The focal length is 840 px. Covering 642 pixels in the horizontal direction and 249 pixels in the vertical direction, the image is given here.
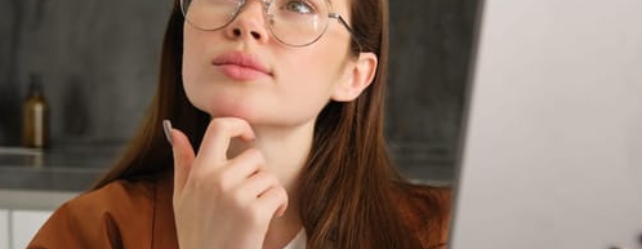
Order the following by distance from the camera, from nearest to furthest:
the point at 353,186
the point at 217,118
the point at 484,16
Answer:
1. the point at 484,16
2. the point at 217,118
3. the point at 353,186

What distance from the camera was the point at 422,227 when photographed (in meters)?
0.96

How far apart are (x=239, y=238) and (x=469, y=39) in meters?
1.30

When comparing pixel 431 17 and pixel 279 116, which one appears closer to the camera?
pixel 279 116

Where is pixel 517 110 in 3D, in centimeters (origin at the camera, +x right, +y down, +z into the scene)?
(11, -1, 46)

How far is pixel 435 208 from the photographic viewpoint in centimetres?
99

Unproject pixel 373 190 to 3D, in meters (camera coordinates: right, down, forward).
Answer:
(0.06, 0.08, 0.97)

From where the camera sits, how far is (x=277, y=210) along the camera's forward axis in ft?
2.25

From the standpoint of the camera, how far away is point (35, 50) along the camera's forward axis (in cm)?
220

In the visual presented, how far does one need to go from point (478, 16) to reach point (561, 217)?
136 mm

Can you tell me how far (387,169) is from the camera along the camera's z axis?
1011 mm

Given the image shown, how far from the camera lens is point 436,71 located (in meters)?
1.86

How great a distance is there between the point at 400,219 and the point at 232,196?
0.34 metres

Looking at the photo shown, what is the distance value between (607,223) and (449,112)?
4.44 ft

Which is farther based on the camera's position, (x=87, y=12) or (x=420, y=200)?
(x=87, y=12)

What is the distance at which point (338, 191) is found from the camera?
93 centimetres

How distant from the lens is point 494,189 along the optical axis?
1.51 ft

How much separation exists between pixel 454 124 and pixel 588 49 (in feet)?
4.57

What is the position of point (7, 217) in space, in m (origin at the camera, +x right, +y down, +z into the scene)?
(-0.54, 0.16, 1.52)

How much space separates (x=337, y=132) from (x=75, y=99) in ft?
4.40

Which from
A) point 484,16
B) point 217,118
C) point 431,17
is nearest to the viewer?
point 484,16

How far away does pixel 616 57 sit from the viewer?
1.61ft

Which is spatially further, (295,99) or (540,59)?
(295,99)
